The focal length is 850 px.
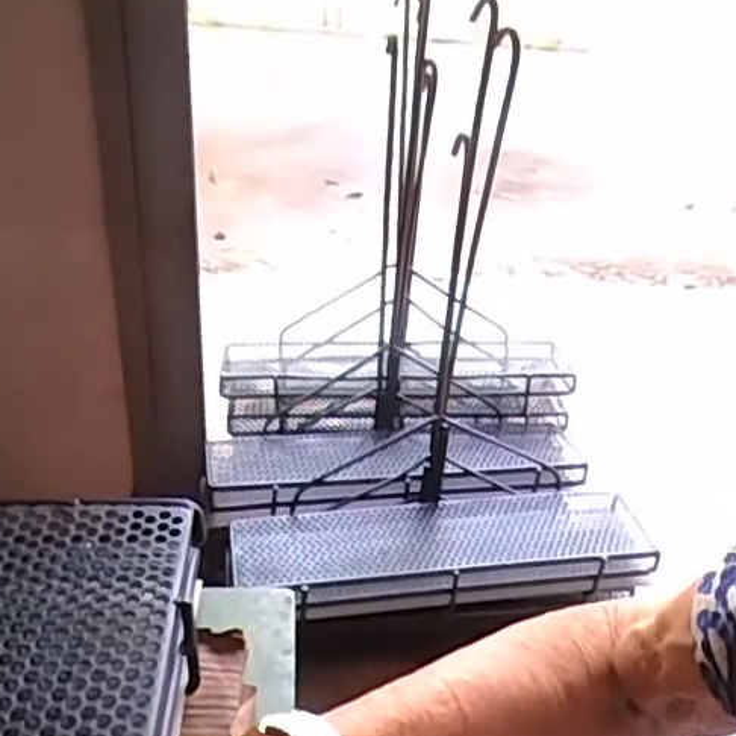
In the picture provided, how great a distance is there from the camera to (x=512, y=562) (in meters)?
1.218

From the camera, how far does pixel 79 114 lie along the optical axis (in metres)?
1.253

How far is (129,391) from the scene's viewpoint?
1.357 m

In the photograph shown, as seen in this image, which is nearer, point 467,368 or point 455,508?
point 455,508

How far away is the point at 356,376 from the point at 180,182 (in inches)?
18.99

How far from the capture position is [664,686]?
14.20 inches

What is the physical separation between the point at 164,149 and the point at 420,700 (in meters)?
0.953

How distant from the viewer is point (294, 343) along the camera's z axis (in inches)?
63.62

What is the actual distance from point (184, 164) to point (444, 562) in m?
0.668

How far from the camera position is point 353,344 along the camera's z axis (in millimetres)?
1603

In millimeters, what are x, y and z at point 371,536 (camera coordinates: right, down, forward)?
(6, 251, 1246)

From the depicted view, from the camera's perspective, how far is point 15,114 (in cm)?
127.9

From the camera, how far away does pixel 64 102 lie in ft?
4.070

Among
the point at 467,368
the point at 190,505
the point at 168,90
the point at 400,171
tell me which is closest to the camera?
the point at 190,505

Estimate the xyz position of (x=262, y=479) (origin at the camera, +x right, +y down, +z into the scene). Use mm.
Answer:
(-170, 180, 1359)

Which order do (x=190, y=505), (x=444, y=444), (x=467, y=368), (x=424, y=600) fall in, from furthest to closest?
1. (x=467, y=368)
2. (x=444, y=444)
3. (x=424, y=600)
4. (x=190, y=505)

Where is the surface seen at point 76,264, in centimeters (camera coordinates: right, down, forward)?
(-52.0, -18.4, 151.6)

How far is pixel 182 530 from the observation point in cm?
55.1

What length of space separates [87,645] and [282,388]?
3.399ft

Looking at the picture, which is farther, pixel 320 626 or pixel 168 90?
pixel 320 626

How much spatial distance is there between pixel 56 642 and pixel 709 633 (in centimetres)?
34.1

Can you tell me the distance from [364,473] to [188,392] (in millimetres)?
306

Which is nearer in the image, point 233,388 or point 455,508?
point 455,508
